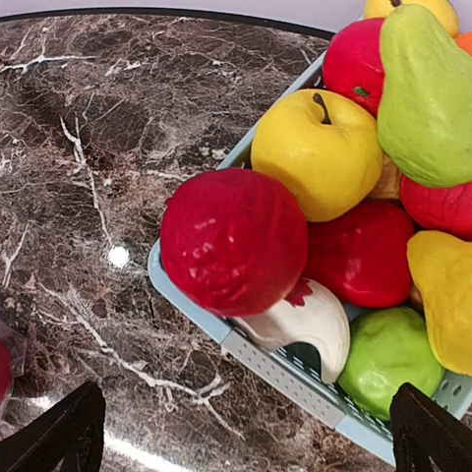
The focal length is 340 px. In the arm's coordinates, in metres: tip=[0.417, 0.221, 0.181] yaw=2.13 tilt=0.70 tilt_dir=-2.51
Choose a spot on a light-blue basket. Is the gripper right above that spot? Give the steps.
Light-blue basket: at (290, 369)
Going straight down, the gripper lands at: (258, 372)
Error right in the picture ≈ 0.017 m
Error up in the picture ≈ 0.000 m
Picture right, in the arm's axes = (cos(yaw), sin(yaw)) = (cos(2.13), sin(2.13)) = (-0.531, 0.848)
Picture up, in the arm's axes = (-sin(yaw), cos(yaw)) = (-0.848, -0.531)
Move = error right × picture right + error up × picture up = 0.017 × (-0.531, 0.848) + 0.000 × (-0.848, -0.531) = (-0.009, 0.014) m
Target = tip + move = (0.417, 0.221) + (-0.009, 0.014) = (0.408, 0.235) m
Length of the move = √((-0.009)² + 0.014²) = 0.017 m
Lined up (within 0.02 m)? 0.017 < 0.02, so yes
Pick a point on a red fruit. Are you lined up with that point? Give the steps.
Red fruit: at (233, 230)
Going straight down, the gripper lands at: (258, 372)
Error right in the picture ≈ -0.008 m
Error up in the picture ≈ 0.063 m
Picture right, in the arm's axes = (cos(yaw), sin(yaw)) = (cos(2.13), sin(2.13)) = (-0.531, 0.848)
Picture up, in the arm's axes = (-sin(yaw), cos(yaw)) = (-0.848, -0.531)
Move = error right × picture right + error up × picture up = -0.008 × (-0.531, 0.848) + 0.063 × (-0.848, -0.531) = (-0.049, -0.040) m
Target = tip + move = (0.417, 0.221) + (-0.049, -0.040) = (0.368, 0.181) m
Length of the move = √((-0.049)² + (-0.040)²) = 0.063 m
Lined up (within 0.02 m)? 0.063 ≥ 0.02, so no
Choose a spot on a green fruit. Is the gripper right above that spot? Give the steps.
Green fruit: at (443, 110)
Going straight down, the gripper lands at: (258, 372)
Error right in the picture ≈ 0.082 m
Error up in the picture ≈ 0.107 m
Picture right, in the arm's axes = (cos(yaw), sin(yaw)) = (cos(2.13), sin(2.13)) = (-0.531, 0.848)
Picture up, in the arm's axes = (-sin(yaw), cos(yaw)) = (-0.848, -0.531)
Move = error right × picture right + error up × picture up = 0.082 × (-0.531, 0.848) + 0.107 × (-0.848, -0.531) = (-0.134, 0.013) m
Target = tip + move = (0.417, 0.221) + (-0.134, 0.013) = (0.283, 0.234) m
Length of the move = √((-0.134)² + 0.013²) = 0.135 m
Lined up (within 0.02 m)? 0.135 ≥ 0.02, so no
